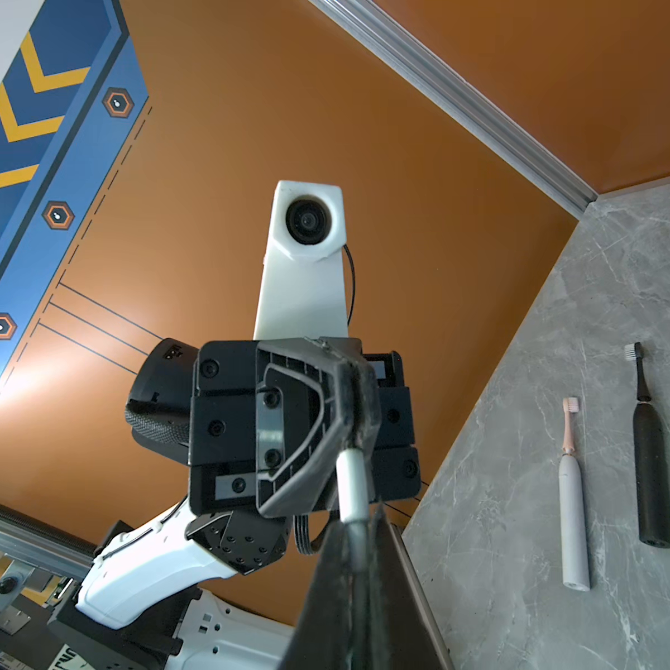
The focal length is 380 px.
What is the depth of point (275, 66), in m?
0.636
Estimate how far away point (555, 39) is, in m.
0.503
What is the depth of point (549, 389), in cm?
57.8
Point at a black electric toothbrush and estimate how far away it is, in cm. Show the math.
Position in the image: (651, 468)
Edges: (639, 342), (657, 547)
Apparent size = √((657 - 639)² + (547 - 342)²) = 206 px
Real size ≈ 21.9 cm
Distance = focal length · real size / apparent size = 380 · 21.9 / 206 = 40.4 cm
